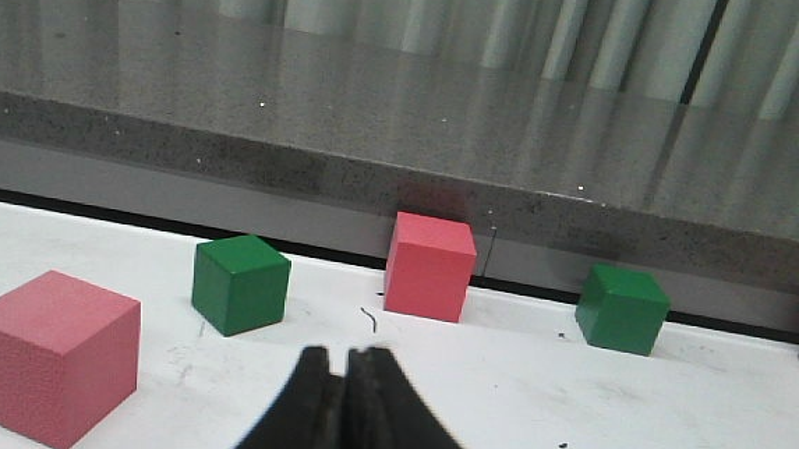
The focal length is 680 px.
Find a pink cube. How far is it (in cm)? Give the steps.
Location: (53, 345)
Opposite edges: (20, 432), (77, 279)
Size in pixels = √((77 − 20)² + (432 − 279)²) = 163 px
Real size ≈ 8.2 cm
Depth = focal length × real size ÷ size in pixels = 680 × 8.2 ÷ 163 = 34.2 cm
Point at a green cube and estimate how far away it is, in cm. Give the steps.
Location: (239, 289)
Opposite edges: (236, 332), (245, 236)
Size in pixels = √((245 − 236)² + (332 − 236)²) = 96 px
Real size ≈ 6.8 cm
Depth = focal length × real size ÷ size in pixels = 680 × 6.8 ÷ 96 = 48.2 cm
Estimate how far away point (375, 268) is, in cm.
60.2
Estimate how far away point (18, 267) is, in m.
0.497
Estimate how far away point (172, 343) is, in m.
0.444
